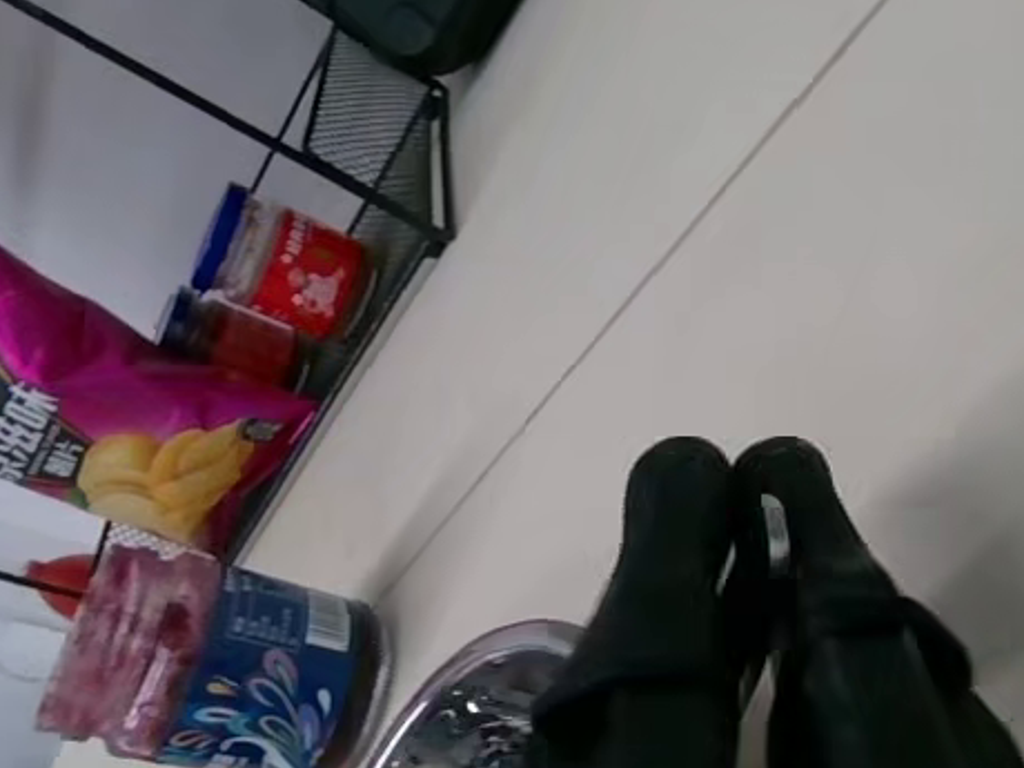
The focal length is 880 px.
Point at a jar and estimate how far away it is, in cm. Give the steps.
Pixel: (197, 662)
Endpoints: (73, 627), (371, 720)
Size in pixels = sqrt((371 - 73)^2 + (720 - 627)^2) = 312 px
Real size: about 8.5 cm
Depth = focal length * real size / size in pixels = 880 * 8.5 / 312 = 24.0 cm
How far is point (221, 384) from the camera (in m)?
0.465
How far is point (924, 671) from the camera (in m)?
0.070
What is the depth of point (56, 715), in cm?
23.9
